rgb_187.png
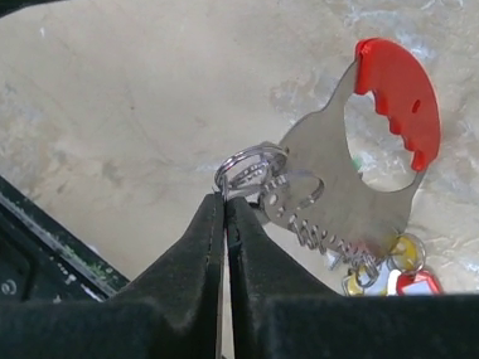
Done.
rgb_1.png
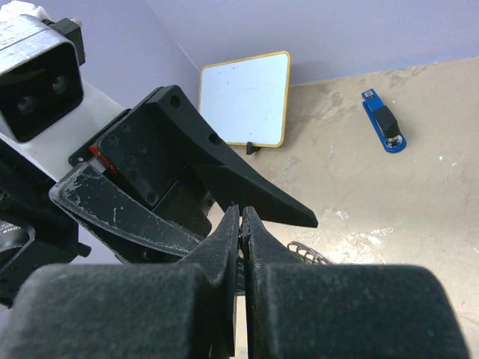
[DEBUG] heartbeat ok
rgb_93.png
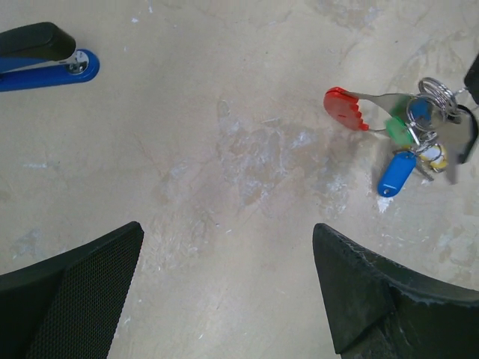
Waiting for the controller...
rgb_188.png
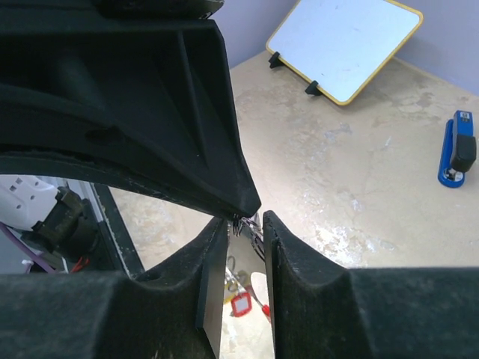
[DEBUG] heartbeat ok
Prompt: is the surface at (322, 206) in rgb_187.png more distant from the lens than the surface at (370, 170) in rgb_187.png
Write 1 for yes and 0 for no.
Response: 0

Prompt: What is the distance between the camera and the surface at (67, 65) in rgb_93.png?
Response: 31.7 cm.

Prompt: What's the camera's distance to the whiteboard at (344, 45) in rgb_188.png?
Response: 61.0 cm.

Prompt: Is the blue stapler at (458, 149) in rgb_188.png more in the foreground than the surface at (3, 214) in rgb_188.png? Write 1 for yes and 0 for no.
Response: 0

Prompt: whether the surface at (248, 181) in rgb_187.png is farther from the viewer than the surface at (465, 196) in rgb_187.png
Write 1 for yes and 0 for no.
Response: 0

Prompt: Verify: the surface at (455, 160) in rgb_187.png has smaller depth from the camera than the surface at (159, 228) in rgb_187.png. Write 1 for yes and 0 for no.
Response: 1

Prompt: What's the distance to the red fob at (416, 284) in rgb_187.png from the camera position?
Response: 28.1 cm.

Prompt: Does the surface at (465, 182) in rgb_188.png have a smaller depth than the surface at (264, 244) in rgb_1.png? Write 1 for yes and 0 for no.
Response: 0

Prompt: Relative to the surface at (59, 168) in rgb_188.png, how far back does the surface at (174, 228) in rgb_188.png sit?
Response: 43.3 cm.

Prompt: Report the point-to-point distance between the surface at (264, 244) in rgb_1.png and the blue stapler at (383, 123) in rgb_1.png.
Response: 48.3 cm.

